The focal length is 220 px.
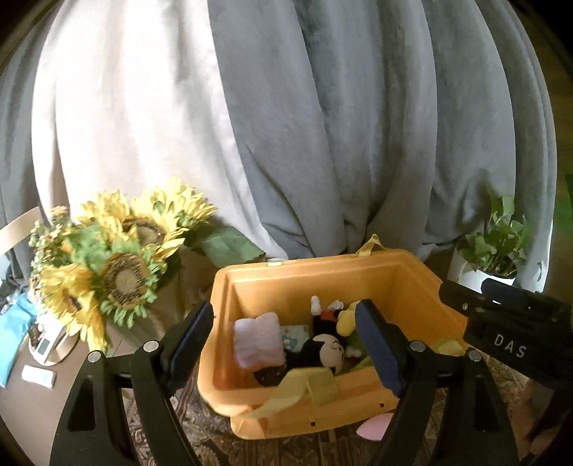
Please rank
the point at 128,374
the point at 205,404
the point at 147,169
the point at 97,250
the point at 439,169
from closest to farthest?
the point at 128,374 < the point at 97,250 < the point at 205,404 < the point at 147,169 < the point at 439,169

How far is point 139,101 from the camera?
0.784 ft

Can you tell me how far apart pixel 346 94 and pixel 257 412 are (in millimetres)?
371

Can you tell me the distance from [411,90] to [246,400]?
397 millimetres

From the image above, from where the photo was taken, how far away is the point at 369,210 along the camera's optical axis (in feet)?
1.18

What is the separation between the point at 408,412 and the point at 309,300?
0.28 metres

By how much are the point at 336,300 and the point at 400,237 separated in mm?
157

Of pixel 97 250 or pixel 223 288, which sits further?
pixel 223 288

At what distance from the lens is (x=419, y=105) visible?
0.716 ft

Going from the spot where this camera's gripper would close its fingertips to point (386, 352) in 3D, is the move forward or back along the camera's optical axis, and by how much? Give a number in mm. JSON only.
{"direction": "back", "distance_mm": 59}

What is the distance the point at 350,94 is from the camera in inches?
9.72

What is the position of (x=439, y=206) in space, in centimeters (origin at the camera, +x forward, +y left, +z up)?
(37.1, -32.6, 7.8)

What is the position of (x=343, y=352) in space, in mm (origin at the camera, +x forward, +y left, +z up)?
(254, -78, -141)

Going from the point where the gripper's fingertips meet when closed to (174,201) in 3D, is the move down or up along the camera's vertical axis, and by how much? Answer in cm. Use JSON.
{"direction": "up", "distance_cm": 8.2}

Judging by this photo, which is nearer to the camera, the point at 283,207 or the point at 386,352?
the point at 386,352

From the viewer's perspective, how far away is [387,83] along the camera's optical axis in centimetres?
25.9

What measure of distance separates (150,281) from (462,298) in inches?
9.39

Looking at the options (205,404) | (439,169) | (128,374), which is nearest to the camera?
(128,374)

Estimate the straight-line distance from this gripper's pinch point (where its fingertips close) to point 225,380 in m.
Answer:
0.10

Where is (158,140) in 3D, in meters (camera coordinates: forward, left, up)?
(0.275, 0.195, 0.161)

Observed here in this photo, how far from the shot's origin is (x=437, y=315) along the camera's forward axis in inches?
8.76

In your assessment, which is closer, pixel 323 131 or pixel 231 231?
pixel 323 131

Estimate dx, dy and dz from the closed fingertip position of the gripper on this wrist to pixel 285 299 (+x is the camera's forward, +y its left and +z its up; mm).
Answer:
(179, -3, -45)

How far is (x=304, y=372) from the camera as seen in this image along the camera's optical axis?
0.443 feet

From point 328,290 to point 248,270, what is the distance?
11.9 cm

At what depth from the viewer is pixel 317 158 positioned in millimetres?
284

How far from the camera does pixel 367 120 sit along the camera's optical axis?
286 millimetres
